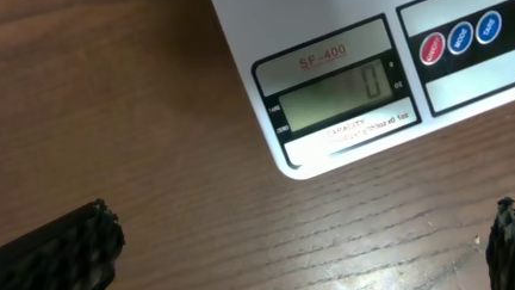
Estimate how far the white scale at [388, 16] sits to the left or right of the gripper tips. From here, 0.04 metres right.
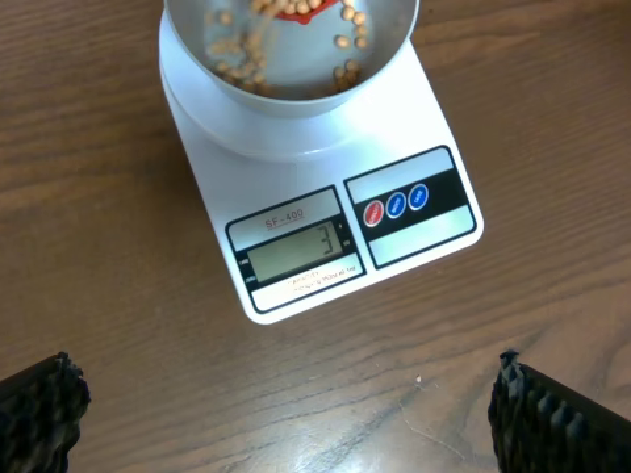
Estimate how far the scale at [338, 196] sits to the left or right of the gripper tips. From here, 0.03 metres right.
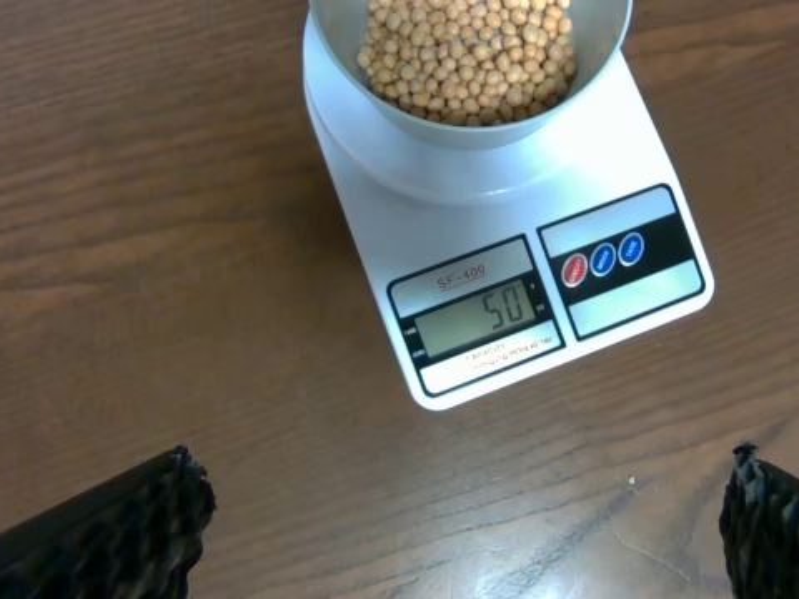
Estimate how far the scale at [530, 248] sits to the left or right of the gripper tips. From here, 0.03 metres right.
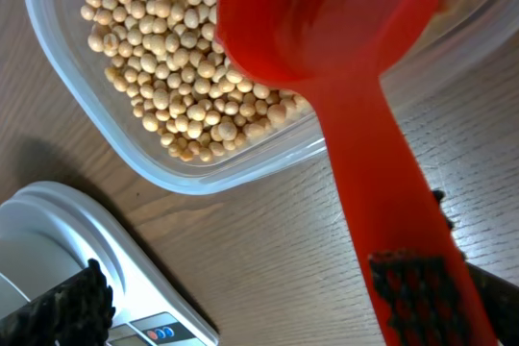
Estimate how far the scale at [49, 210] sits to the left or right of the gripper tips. From here, 0.16 metres left.
